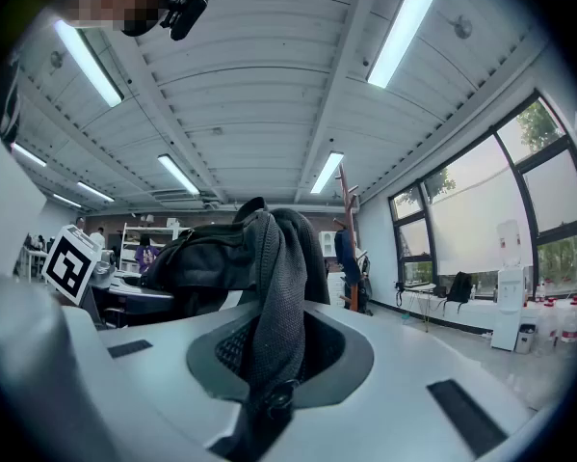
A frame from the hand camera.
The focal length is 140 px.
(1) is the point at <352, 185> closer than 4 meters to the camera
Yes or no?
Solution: yes
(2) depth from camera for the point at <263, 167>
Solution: 256.6 centimeters
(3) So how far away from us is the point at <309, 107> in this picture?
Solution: 140.2 centimeters
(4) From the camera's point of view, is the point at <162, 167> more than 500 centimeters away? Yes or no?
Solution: no
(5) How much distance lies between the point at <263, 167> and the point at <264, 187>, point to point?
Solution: 70.0 centimeters
